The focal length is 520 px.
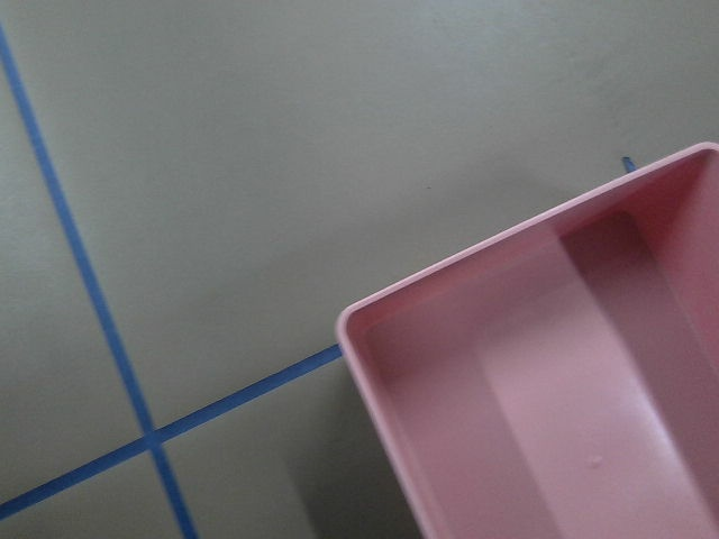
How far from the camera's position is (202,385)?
37.9 centimetres

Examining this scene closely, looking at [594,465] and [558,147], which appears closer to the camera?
[594,465]

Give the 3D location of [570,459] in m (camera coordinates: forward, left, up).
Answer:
(0.362, -0.146, -0.130)

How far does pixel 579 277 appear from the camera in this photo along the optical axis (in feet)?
1.247

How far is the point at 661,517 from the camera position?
1.167 feet

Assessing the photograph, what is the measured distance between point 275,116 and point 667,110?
11.91 inches

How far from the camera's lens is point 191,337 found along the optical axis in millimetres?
384

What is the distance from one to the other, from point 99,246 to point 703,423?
1.495ft

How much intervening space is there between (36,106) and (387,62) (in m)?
0.279

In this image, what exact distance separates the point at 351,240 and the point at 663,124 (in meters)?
0.256

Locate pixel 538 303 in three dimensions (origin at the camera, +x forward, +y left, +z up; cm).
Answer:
(37.8, -12.9, -2.3)

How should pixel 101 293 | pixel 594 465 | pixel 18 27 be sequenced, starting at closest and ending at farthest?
1. pixel 594 465
2. pixel 101 293
3. pixel 18 27

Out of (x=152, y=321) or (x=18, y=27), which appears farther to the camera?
(x=18, y=27)

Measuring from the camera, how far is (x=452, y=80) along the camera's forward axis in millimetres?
407

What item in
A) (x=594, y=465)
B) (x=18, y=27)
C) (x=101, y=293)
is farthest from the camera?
(x=18, y=27)

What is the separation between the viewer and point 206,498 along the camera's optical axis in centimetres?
36.9

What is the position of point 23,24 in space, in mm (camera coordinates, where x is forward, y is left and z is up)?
(422, 274, 202)

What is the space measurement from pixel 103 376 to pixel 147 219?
120 millimetres

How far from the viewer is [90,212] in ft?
1.308

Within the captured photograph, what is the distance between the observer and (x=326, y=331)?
1.256 ft

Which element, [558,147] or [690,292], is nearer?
[690,292]

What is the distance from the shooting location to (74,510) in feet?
1.210

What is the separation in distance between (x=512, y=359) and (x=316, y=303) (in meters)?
0.147
